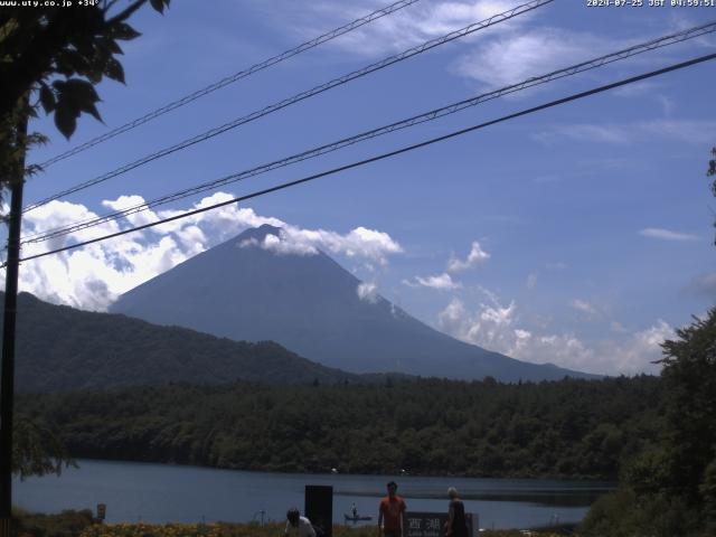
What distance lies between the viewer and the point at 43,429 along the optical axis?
74.6 ft

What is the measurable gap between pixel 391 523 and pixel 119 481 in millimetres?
65743

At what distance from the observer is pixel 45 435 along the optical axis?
22547 millimetres

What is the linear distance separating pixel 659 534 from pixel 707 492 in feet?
5.42

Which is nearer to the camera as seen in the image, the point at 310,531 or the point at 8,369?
the point at 310,531

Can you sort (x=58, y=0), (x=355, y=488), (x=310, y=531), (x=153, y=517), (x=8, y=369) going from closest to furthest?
1. (x=58, y=0)
2. (x=310, y=531)
3. (x=8, y=369)
4. (x=153, y=517)
5. (x=355, y=488)

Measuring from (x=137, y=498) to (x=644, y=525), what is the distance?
38.3 metres

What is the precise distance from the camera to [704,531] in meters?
21.8

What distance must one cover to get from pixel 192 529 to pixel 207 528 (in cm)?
41

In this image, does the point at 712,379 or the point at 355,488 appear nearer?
the point at 712,379

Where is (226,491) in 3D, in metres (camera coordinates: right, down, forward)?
(-9.36, 15.90, 69.75)

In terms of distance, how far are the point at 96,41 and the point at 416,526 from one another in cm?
1301

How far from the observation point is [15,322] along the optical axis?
717 inches

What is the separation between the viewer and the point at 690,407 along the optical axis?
24.7m

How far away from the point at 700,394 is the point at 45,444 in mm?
15952

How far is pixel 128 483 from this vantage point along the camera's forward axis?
72.7 meters

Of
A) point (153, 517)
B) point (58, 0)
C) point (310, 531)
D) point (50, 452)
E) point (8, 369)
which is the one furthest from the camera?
point (153, 517)

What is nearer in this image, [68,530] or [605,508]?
[68,530]

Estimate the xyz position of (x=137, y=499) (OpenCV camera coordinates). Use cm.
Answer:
(-1234, 1290, 5469)

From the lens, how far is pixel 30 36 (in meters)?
3.63

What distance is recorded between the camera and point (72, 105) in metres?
3.60

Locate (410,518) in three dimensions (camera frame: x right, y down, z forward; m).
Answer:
(0.82, 3.96, 15.52)

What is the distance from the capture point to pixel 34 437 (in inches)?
872
